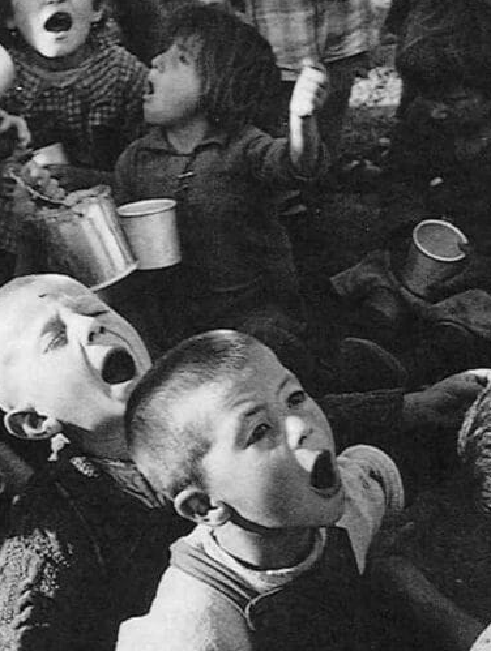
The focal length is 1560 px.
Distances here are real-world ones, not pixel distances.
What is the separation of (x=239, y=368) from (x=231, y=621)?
0.29 m

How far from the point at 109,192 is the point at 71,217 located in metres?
0.08

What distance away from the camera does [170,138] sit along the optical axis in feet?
7.85

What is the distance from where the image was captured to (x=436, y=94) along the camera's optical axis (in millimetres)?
2435

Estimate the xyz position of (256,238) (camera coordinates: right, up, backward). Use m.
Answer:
(0.02, 0.13, -2.37)

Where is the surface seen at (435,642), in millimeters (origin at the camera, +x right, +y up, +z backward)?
(243, -407, -1971)

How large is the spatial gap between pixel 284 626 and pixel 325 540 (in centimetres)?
13

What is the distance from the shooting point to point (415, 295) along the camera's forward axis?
2.40m

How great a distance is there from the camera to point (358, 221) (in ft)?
8.43

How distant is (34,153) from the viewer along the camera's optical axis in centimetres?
238

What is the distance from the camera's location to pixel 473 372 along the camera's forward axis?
226cm

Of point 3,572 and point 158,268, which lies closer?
point 3,572

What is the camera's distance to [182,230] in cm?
235

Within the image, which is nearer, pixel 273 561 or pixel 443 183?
pixel 273 561

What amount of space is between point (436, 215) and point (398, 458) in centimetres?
44

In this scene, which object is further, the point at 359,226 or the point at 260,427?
the point at 359,226

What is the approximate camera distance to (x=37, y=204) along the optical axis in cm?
227

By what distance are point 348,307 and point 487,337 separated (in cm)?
23

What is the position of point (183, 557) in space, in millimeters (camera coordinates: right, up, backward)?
(-72, -269, -1797)

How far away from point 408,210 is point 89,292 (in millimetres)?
691

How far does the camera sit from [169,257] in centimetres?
228
